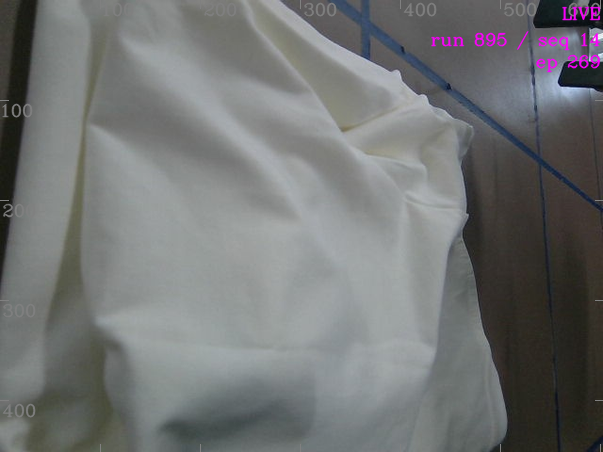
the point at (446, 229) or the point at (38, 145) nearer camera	point at (38, 145)
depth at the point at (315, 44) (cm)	22.2
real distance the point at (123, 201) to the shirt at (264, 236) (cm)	5.3
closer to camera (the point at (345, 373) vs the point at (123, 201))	point at (123, 201)
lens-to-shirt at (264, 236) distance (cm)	17.4
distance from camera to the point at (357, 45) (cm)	29.2
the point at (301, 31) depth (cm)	21.7
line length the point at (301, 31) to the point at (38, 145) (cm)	13.3
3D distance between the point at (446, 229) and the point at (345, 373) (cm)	12.9
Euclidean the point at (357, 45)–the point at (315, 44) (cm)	8.1
